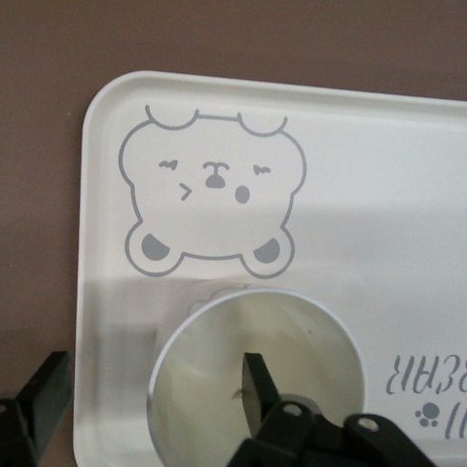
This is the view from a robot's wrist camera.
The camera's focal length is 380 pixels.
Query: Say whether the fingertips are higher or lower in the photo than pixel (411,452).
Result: higher
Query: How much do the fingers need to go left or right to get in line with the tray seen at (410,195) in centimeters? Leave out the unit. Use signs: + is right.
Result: 14.7
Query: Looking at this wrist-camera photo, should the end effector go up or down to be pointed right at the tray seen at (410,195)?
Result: up
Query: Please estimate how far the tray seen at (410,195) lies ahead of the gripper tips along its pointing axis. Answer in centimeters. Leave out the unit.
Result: 6.6
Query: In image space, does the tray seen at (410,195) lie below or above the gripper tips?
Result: above
